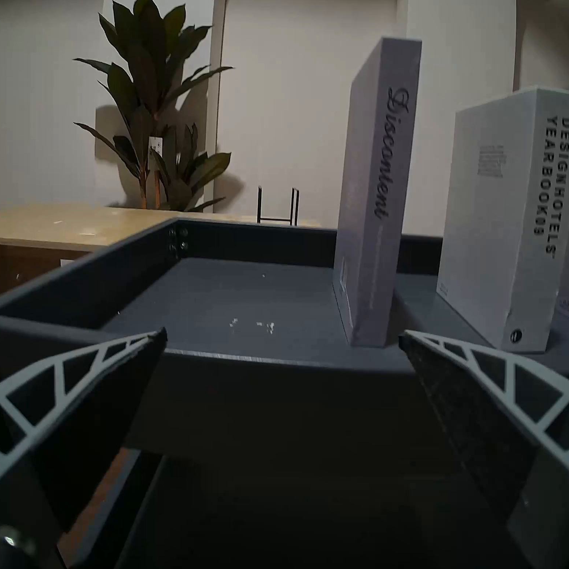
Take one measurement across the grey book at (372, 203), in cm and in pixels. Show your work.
Real size ≈ 23.7 cm
Edges: (359, 345), (389, 37)
Apparent size = √((389 - 359)² + (345 - 37)²) = 309 px
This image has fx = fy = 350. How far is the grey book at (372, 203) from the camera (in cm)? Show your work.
Distance from the camera = focal length × real size / apparent size = 350 × 23.7 / 309 = 26.8 cm
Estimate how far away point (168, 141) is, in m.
1.36
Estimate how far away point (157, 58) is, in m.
1.18
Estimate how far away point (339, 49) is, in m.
1.56
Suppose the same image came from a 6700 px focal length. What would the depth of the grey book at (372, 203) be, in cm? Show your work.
Distance from the camera = focal length × real size / apparent size = 6700 × 23.7 / 309 = 513.9 cm
